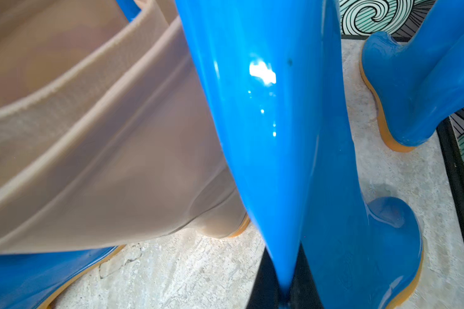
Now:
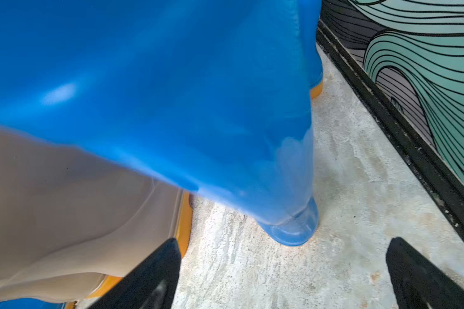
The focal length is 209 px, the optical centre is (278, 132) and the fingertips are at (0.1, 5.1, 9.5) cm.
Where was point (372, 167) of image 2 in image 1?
[436, 255]
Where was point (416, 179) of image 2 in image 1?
out of view
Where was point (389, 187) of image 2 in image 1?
[446, 284]
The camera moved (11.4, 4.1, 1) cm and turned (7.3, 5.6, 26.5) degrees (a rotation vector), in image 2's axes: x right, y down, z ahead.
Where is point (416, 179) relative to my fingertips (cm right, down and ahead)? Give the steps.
In image 1: out of view, so can't triangulate
Depth by eye ≈ 25.2 cm
Right of the camera ≈ 16.8 cm
Down from the camera ≈ 5.4 cm
From the fingertips = (right, down, depth) − fingertips = (16.8, 5.4, 25.2) − (0.1, 5.1, 9.5) = (16.7, 0.3, 15.7) cm
Between the fingers? no
